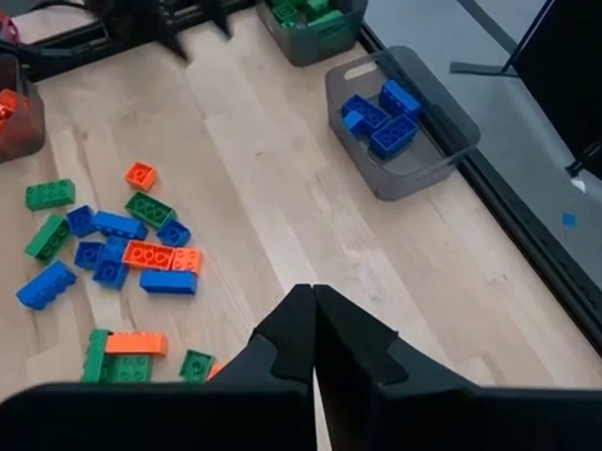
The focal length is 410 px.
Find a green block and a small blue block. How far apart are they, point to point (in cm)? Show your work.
Green block: pixel (47, 194), depth ≈ 57.6 cm
Small blue block: pixel (89, 249), depth ≈ 53.8 cm
Offset in the image plane ≈ 11.0 cm
Depth offset = 57.6 - 53.8 = 3.8 cm
Distance = √(offset in the image plane² + depth offset²) = √(11.0² + 3.8²) = 11.6 cm
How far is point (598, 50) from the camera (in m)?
1.304
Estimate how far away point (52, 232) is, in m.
0.537
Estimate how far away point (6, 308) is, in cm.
52.7
